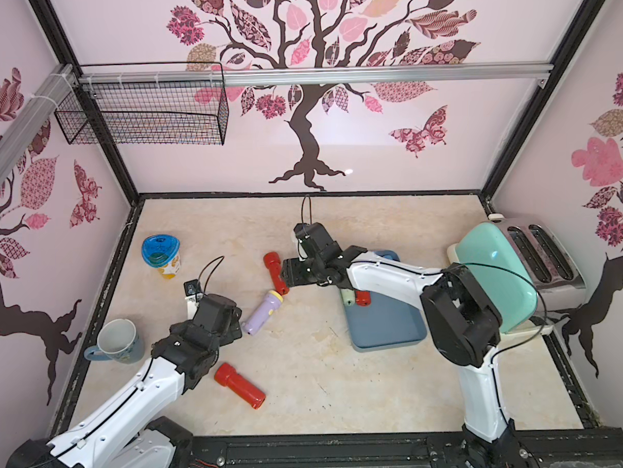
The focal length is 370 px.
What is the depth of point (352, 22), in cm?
87.1
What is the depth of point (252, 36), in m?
0.888
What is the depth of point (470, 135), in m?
1.142
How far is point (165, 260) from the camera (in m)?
0.952
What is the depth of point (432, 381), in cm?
86.8
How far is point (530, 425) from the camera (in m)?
0.799
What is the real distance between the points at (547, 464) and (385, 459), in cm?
32.0
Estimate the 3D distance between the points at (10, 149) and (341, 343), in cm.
80.3
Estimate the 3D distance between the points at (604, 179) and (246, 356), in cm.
89.8
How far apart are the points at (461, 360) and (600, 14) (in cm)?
83.9
